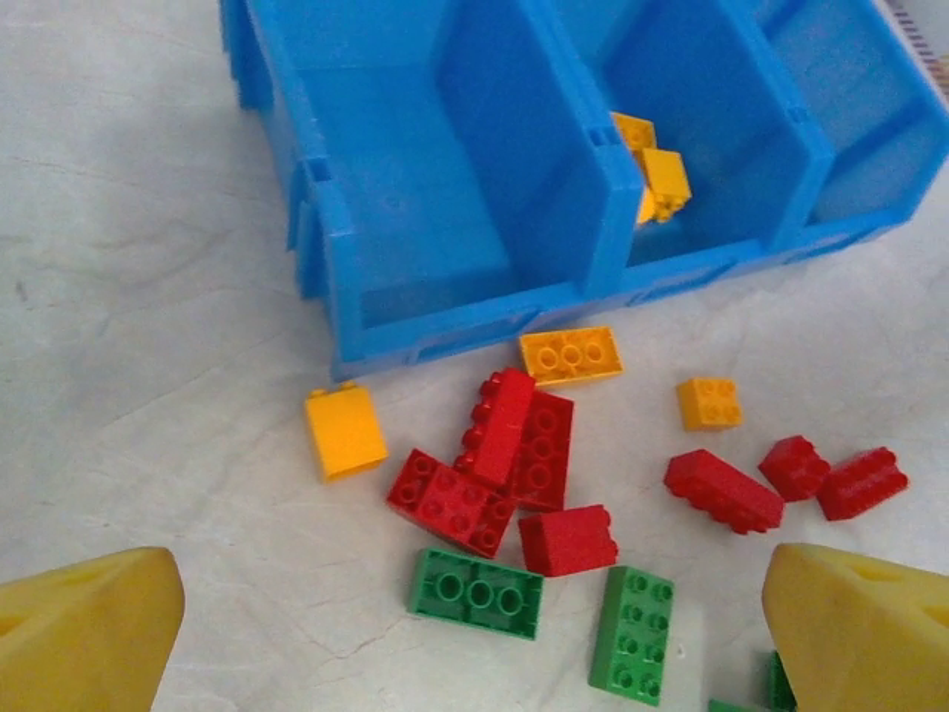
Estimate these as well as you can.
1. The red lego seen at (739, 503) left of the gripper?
no
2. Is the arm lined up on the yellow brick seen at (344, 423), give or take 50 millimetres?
no
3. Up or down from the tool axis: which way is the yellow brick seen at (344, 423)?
down
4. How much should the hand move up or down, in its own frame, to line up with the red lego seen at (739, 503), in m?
down: 0.154 metres
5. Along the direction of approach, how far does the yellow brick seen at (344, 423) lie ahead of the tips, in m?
approximately 0.175 metres
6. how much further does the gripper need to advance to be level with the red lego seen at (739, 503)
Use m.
approximately 0.201 metres
